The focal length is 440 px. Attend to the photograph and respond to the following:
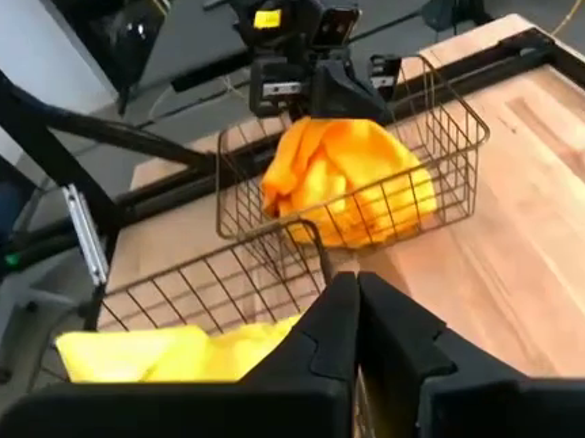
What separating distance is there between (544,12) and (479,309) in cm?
262.4

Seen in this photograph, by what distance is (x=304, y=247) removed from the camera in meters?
0.563

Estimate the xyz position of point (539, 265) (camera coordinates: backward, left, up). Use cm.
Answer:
(-43.0, -24.9, -4.6)

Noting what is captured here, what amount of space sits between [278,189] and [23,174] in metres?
2.886

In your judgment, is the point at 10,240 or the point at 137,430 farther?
the point at 10,240

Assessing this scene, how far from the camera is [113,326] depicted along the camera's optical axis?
590 millimetres

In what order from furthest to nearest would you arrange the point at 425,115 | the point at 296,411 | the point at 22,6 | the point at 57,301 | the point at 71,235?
the point at 22,6 > the point at 57,301 > the point at 71,235 > the point at 425,115 > the point at 296,411

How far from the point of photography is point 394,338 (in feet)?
0.232

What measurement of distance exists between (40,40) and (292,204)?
328.4cm

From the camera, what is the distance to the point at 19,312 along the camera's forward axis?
6.898 feet

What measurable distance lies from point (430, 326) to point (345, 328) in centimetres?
1.5

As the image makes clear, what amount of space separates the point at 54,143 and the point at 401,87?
537mm

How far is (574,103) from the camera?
565mm

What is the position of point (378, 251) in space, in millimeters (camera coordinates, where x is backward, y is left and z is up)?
(-519, -102, -38)

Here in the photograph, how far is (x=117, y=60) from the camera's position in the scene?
11.219 feet

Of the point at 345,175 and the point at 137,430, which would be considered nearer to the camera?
the point at 137,430

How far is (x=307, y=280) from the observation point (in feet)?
1.727

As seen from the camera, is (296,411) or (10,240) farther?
(10,240)

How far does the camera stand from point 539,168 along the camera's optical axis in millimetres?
514

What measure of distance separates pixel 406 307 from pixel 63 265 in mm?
2440

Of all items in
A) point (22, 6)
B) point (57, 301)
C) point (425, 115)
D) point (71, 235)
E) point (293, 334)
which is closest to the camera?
point (293, 334)

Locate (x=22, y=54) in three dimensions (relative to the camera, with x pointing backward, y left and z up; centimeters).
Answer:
(-298.9, 176.6, 107.9)

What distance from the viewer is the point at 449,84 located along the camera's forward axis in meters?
0.674
